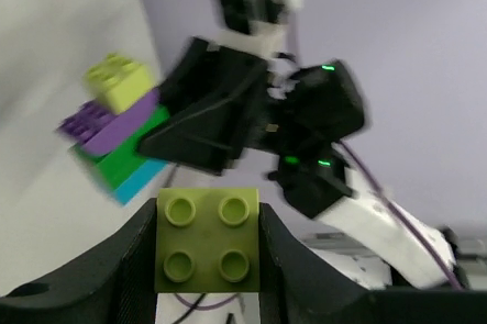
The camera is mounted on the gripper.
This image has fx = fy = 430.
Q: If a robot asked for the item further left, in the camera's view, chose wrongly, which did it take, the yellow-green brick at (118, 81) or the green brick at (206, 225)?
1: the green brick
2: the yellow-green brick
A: 1
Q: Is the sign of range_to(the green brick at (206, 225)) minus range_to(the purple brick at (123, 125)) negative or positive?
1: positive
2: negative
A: 2
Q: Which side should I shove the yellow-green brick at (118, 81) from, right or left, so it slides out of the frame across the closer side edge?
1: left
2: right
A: 2
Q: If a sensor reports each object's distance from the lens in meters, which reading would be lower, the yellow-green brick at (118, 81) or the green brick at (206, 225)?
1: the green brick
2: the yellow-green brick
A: 1
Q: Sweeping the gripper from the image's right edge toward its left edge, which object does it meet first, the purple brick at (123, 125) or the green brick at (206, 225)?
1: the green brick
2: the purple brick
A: 1
